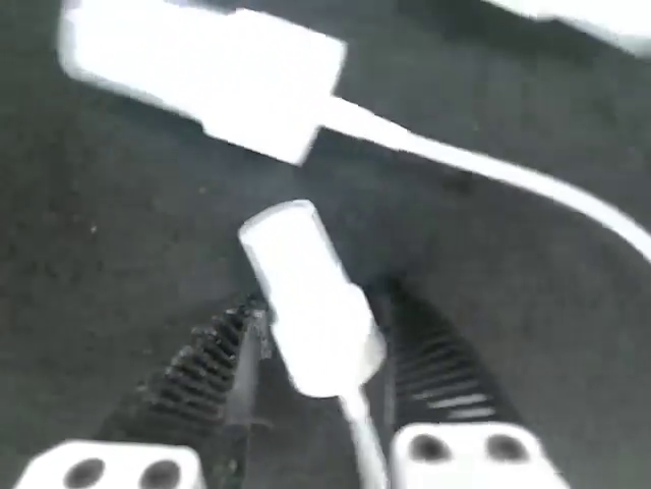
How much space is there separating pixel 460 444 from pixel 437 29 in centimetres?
7.3

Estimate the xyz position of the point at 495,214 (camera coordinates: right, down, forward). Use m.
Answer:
(0.040, -0.006, 0.104)

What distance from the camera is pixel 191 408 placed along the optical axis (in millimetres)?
88

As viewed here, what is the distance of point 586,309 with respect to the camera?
119 millimetres

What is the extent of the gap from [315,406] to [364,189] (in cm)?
6.4

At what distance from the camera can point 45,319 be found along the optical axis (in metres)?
0.11

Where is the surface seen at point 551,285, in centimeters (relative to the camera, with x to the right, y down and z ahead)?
(5.8, 1.1, 11.5)

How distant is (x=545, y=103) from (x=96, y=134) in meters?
0.09

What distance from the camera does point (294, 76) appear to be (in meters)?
0.08

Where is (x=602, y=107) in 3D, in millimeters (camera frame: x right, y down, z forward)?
(58, -27, 95)

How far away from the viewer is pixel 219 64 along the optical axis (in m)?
0.08

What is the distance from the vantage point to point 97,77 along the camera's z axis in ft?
0.27

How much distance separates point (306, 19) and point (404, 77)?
0.02 meters

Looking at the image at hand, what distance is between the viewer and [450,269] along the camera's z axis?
11.0cm

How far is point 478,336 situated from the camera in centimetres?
12.0

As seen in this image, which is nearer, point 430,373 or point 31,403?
point 430,373

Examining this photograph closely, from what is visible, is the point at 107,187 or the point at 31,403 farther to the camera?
the point at 31,403

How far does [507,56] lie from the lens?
0.09m

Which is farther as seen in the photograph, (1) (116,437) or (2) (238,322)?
(2) (238,322)

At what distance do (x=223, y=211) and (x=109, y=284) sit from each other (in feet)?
0.11

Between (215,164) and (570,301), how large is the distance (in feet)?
0.30
